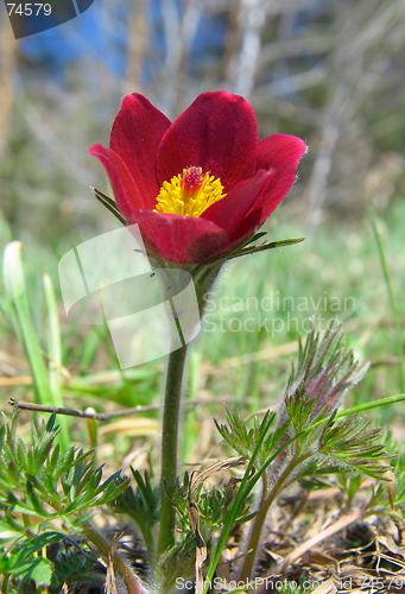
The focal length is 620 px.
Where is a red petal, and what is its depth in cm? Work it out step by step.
Pixel: (139, 141)
Edge pixels: (134, 93), (147, 207)
Size in the image = √((147 - 134)² + (207 - 93)²) = 115 px
Physical size ≈ 3.2 cm
Distance from the camera = focal length · physical size / size in the image = 620 · 3.2 / 115 = 17.3 cm
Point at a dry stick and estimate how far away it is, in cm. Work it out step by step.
Pixel: (82, 412)
Edge pixels: (8, 403), (158, 409)
Size in the image = √((158 - 8)² + (409 - 403)²) = 150 px
Physical size ≈ 4.7 cm
Distance from the camera = focal length · physical size / size in the image = 620 · 4.7 / 150 = 19.4 cm
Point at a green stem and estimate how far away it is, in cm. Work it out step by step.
Pixel: (170, 444)
Edge pixels: (160, 554), (177, 349)
Size in the image = √((177 - 160)² + (554 - 349)²) = 206 px
Physical size ≈ 5.3 cm
Distance from the camera = focal length · physical size / size in the image = 620 · 5.3 / 206 = 16.0 cm
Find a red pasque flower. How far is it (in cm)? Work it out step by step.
Pixel: (196, 174)
Edge pixels: (89, 152), (293, 178)
Size in the image = √((293 - 89)² + (178 - 152)²) = 206 px
Physical size ≈ 5.5 cm
Distance from the camera = focal length · physical size / size in the image = 620 · 5.5 / 206 = 16.6 cm
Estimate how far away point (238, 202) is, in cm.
14.2
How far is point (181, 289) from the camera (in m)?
0.151
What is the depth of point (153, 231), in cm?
14.1
